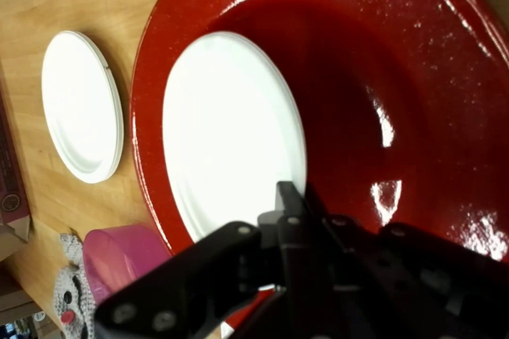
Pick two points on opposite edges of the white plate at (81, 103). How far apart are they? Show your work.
True span ~ 14.7 cm
Edges: (63, 31), (100, 180)
Span in the image = sqrt((100 - 63)**2 + (180 - 31)**2) = 154 px
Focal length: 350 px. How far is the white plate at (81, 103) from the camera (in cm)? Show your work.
Distance = focal length * true span / span in the image = 350 * 14.7 / 154 = 33.4 cm
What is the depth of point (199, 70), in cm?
20.9
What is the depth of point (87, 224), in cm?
44.9
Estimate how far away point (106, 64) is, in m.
0.306
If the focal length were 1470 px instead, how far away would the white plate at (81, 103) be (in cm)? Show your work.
Distance = focal length * true span / span in the image = 1470 * 14.7 / 154 = 140.3 cm
